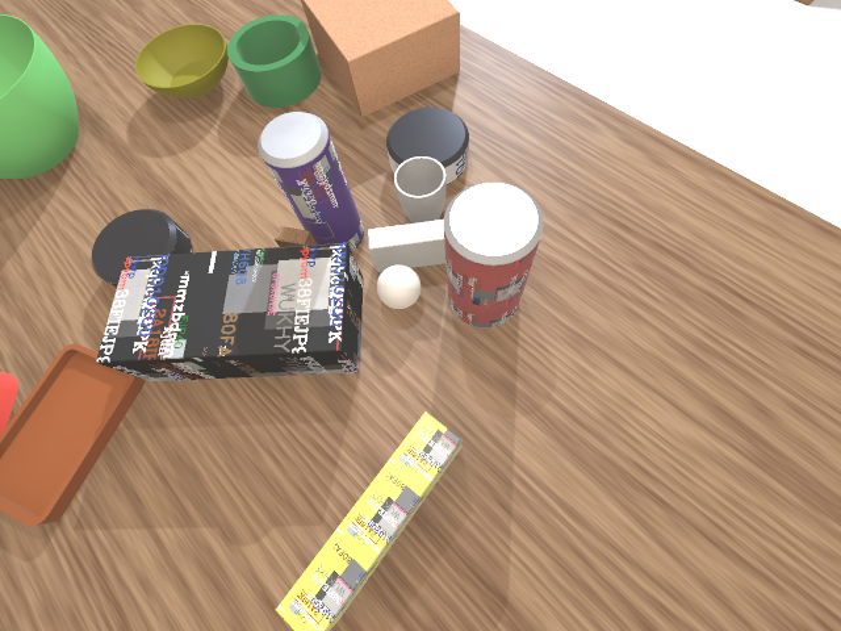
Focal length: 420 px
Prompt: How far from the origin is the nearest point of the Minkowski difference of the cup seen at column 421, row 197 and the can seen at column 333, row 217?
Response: 4.0 cm.

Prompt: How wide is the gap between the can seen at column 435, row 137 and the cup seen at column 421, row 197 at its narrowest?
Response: 0.6 cm.

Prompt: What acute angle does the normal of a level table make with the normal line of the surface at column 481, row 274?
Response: 90°.

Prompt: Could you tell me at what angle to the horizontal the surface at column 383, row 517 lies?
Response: 0°.

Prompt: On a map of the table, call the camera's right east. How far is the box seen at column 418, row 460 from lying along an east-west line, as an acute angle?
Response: 52°.

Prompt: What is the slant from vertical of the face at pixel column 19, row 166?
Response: 29°.

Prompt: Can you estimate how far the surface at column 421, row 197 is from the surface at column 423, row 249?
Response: 4.5 cm.

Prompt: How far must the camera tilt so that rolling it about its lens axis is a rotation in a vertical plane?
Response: 67°.

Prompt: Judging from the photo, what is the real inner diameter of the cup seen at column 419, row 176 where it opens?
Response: 4.3 cm.

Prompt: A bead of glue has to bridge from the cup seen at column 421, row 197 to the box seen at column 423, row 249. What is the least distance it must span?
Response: 1.6 cm.

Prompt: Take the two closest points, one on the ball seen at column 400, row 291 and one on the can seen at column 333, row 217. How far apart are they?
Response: 4.9 cm.

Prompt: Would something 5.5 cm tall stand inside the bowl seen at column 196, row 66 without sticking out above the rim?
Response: No.

